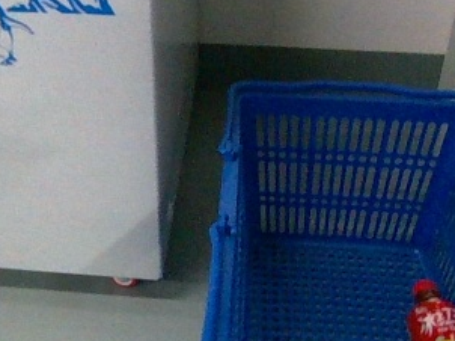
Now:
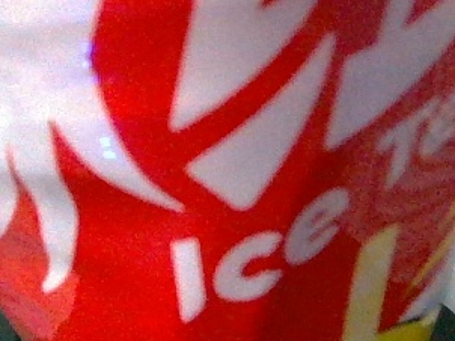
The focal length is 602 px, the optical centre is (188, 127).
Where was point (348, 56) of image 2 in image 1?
out of view
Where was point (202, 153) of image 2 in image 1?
out of view
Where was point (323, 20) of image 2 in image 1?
out of view
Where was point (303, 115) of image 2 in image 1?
out of view
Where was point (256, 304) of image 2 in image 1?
out of view
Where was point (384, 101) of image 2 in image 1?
out of view
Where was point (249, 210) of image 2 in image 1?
out of view
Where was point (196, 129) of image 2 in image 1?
out of view
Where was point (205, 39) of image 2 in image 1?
out of view
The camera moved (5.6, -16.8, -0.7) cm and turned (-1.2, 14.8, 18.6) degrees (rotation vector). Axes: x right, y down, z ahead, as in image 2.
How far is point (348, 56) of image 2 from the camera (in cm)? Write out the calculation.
Same point in image 1: out of view, so can't triangulate
Depth by eye ≈ 4.9 cm
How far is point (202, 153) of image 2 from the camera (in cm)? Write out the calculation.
Same point in image 1: out of view, so can't triangulate
Depth by eye ≈ 5.0 cm
